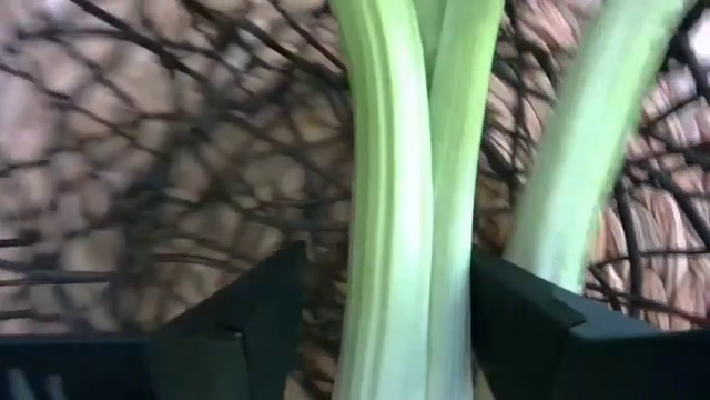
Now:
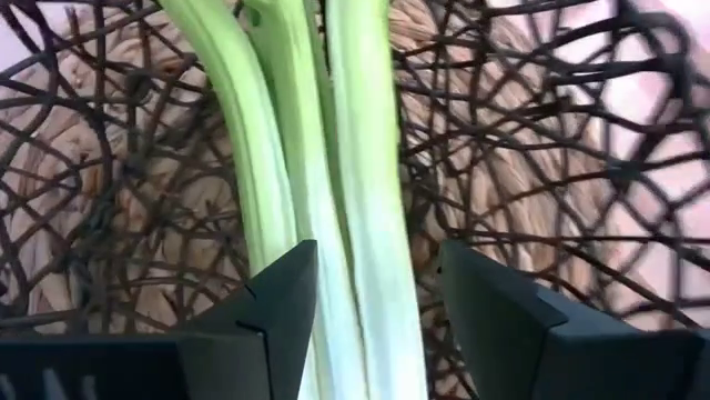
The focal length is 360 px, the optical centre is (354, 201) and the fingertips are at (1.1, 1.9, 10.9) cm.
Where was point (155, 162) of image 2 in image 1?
[225, 128]
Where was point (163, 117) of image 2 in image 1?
[244, 79]
